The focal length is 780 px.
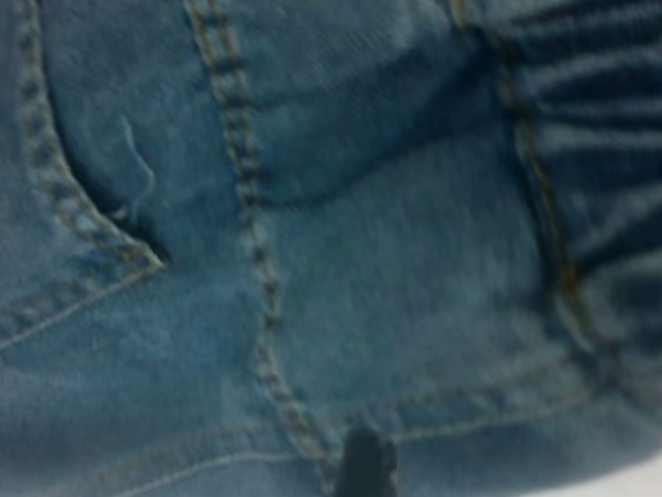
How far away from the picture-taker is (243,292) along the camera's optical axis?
0.583ft

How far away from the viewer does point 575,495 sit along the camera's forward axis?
18.2 centimetres

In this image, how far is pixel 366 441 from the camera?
0.387ft

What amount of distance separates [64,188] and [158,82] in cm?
3.7

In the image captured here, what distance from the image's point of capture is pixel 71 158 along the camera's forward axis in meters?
0.19

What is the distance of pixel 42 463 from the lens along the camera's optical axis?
0.22 m

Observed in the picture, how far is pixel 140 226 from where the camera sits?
186 millimetres

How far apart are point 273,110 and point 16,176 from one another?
0.07m

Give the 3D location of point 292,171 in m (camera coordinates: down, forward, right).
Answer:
(-0.017, 0.167, -0.008)

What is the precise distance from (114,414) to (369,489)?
0.12 m

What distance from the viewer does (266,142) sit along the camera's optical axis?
0.17 metres

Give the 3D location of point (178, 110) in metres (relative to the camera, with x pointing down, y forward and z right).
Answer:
(-0.031, 0.175, -0.034)

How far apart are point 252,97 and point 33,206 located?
65mm

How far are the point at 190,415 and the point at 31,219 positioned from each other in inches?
2.48

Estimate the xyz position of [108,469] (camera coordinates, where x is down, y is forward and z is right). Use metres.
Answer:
(0.061, 0.213, -0.062)

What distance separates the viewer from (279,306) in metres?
0.17

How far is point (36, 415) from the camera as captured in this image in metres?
0.21

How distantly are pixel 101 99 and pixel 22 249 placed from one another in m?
0.04
